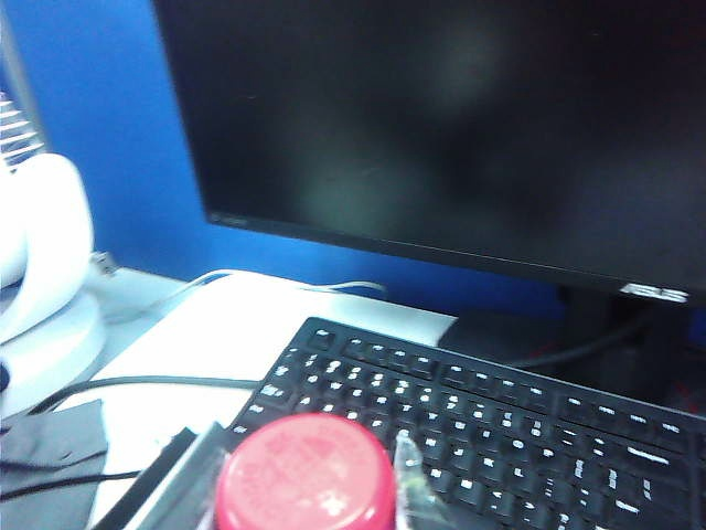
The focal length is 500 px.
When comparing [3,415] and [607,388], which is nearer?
[607,388]

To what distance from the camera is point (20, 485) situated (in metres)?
0.332

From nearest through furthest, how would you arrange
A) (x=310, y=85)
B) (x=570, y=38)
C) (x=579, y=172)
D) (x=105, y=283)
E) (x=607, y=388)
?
(x=570, y=38), (x=579, y=172), (x=310, y=85), (x=607, y=388), (x=105, y=283)

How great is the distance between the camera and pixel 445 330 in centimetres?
47.5

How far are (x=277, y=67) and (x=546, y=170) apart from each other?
166mm

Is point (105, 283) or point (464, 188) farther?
point (105, 283)

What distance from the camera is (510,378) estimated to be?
0.367 meters

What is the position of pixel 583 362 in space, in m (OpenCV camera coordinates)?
(0.160, 0.071, 0.362)

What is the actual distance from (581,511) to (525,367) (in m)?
0.110

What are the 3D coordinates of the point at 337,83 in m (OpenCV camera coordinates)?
(-0.013, -0.104, 0.290)

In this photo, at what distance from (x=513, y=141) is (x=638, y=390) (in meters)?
0.209

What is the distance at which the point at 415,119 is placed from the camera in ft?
0.925

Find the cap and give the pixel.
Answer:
(307,474)

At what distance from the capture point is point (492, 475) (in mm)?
311

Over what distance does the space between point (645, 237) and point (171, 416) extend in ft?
1.155

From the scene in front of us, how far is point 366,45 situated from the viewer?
272 mm

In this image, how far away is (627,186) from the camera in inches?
10.08

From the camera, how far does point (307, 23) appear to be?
278 millimetres
